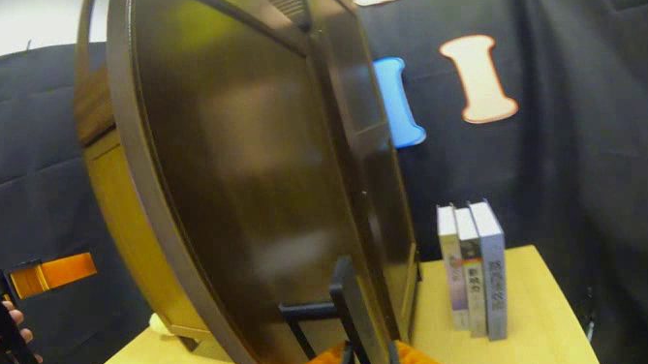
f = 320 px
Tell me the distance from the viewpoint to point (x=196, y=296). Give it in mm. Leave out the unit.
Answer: 105
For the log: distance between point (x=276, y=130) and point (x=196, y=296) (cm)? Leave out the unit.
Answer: 12.3
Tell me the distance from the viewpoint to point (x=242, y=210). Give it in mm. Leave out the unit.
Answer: 142
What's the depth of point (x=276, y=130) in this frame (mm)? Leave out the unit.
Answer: 191
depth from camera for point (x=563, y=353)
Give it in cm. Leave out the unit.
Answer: 28.4
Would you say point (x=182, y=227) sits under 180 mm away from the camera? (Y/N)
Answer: Y
